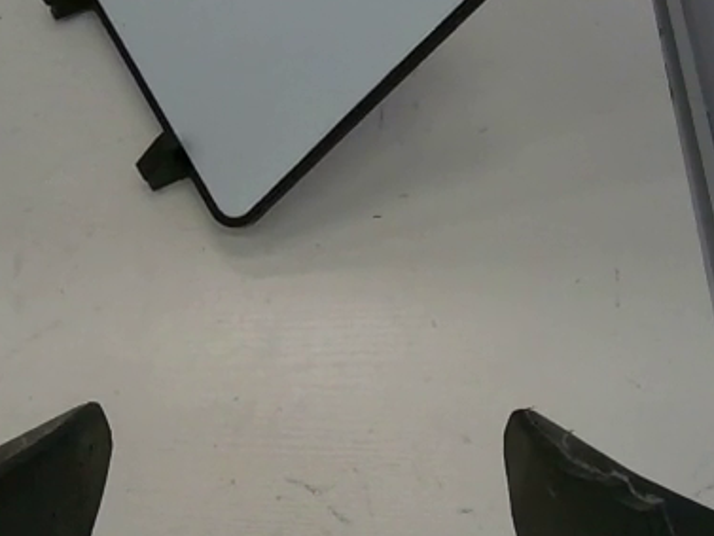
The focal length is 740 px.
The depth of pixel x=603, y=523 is 9.7 cm.
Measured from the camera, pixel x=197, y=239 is 42.6 cm away.
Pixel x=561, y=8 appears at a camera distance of 51.8 cm.
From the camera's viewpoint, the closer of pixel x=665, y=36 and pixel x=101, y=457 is pixel x=101, y=457.
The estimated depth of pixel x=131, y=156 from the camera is 44.8 cm.
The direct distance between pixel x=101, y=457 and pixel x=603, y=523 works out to 9.8 cm.
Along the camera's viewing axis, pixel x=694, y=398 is 40.1 cm out.
